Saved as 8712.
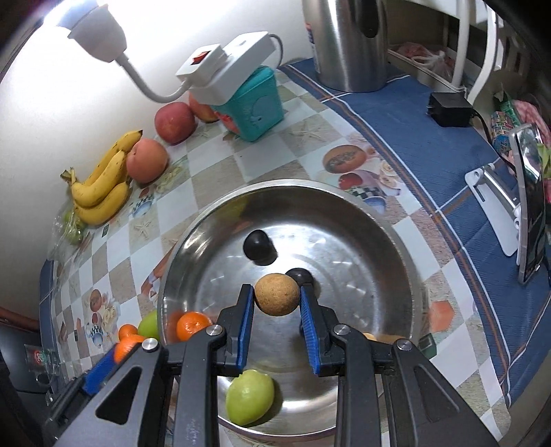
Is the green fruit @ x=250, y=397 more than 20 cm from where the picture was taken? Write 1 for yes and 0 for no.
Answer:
0
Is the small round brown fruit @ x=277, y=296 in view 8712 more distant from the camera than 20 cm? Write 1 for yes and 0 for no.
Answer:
0
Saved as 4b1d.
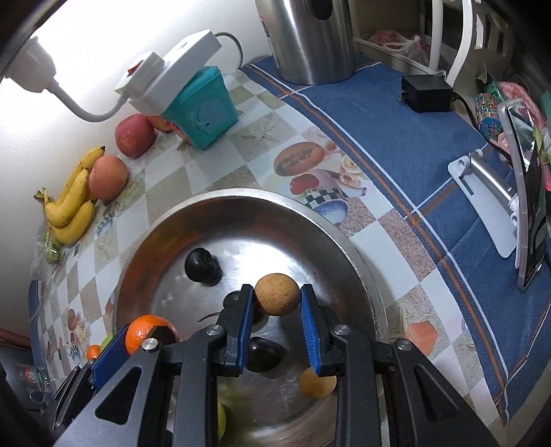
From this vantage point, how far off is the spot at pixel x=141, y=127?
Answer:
25.5 cm.
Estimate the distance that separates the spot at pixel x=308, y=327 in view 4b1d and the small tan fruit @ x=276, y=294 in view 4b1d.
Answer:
2.8 cm.
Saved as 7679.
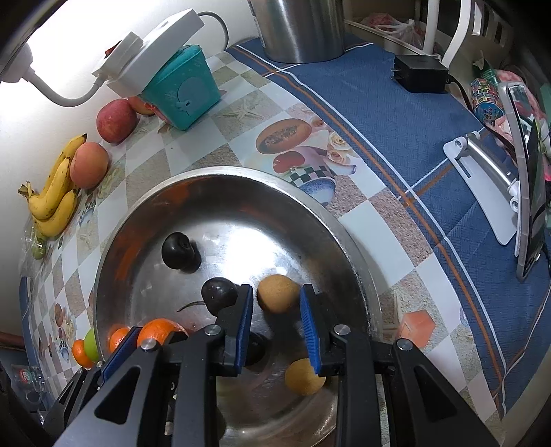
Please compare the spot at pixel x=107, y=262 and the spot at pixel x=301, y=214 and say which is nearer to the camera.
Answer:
The spot at pixel x=301, y=214.
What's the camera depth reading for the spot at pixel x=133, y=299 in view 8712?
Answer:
23.4 cm.
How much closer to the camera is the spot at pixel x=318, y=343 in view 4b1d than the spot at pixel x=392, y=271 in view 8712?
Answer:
7.6 cm.
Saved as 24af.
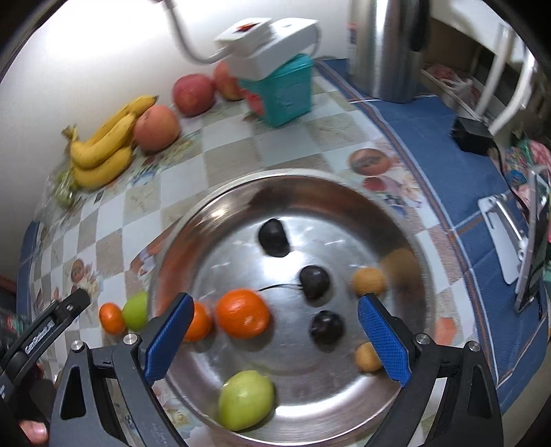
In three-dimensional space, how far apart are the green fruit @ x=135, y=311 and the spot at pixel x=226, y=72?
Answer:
32.9 cm.
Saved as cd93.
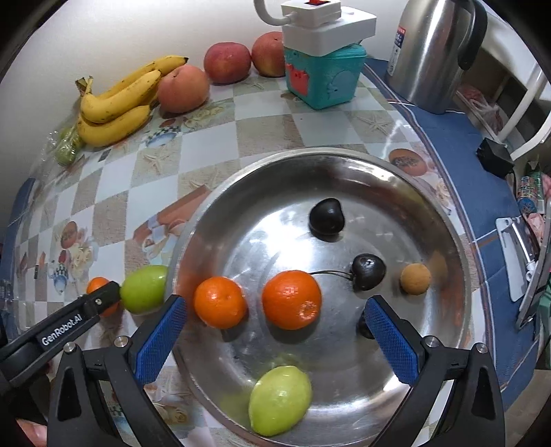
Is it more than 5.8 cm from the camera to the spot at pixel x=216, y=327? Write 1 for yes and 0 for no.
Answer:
1
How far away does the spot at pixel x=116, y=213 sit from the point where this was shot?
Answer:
18.9 cm.
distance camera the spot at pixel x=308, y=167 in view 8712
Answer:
22.6 cm.
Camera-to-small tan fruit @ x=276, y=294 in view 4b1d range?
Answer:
11.1 cm.
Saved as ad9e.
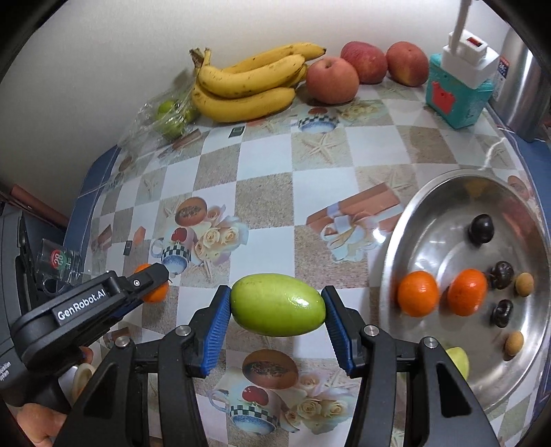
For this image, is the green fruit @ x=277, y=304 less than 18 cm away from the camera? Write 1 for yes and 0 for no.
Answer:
1
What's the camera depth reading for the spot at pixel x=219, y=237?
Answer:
22.5 cm.
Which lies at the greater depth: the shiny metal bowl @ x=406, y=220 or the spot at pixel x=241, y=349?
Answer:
The spot at pixel x=241, y=349.
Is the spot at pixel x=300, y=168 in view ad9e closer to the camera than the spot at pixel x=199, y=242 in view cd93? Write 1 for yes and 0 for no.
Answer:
0
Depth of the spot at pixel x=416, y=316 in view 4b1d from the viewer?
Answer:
12.3 cm.
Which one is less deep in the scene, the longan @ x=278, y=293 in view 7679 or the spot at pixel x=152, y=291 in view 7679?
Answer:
The longan @ x=278, y=293 in view 7679.
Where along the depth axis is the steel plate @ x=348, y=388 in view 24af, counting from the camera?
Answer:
13.3 cm.
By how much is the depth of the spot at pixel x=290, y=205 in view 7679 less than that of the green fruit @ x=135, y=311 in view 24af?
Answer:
2.6 cm.
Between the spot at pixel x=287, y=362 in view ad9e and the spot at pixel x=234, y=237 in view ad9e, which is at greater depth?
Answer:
The spot at pixel x=234, y=237 in view ad9e.
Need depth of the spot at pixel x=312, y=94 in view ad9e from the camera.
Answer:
23.5 cm.
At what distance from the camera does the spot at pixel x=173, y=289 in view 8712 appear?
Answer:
19.3 cm.
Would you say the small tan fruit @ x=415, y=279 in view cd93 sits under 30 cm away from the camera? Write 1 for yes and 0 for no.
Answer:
1
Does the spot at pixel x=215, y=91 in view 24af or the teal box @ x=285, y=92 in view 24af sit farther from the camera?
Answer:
The spot at pixel x=215, y=91 in view 24af.
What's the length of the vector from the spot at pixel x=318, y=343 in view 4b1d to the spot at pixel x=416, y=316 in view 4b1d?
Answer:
10.3 cm.
